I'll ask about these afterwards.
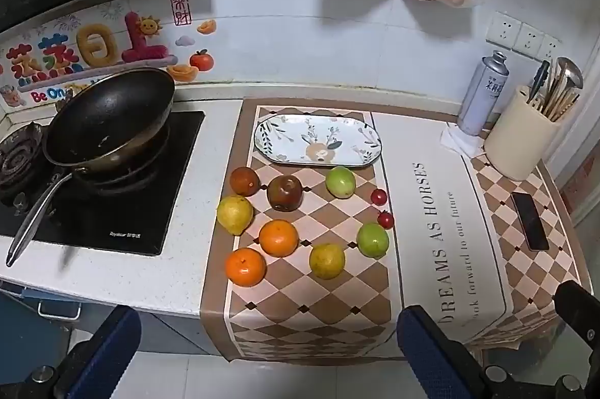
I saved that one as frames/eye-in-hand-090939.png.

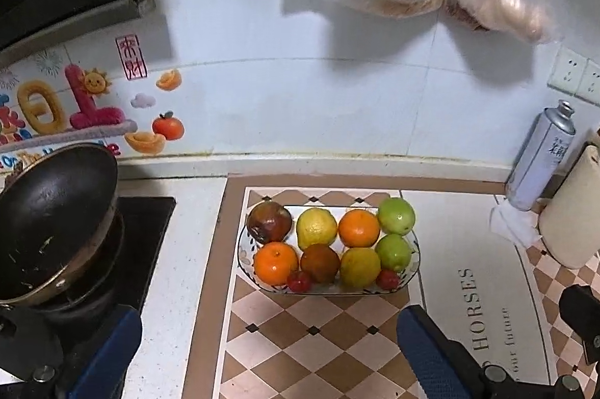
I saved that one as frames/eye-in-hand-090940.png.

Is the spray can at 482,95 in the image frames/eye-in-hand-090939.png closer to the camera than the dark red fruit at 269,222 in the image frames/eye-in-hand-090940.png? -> No
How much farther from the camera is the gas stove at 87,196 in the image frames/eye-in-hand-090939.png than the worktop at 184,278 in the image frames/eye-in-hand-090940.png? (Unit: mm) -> 147 mm
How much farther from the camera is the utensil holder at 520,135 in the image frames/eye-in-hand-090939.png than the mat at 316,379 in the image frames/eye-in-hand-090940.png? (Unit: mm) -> 165 mm
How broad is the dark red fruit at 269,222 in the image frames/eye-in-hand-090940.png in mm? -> Around 63 mm
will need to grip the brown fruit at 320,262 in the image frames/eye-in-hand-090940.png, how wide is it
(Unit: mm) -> Around 54 mm
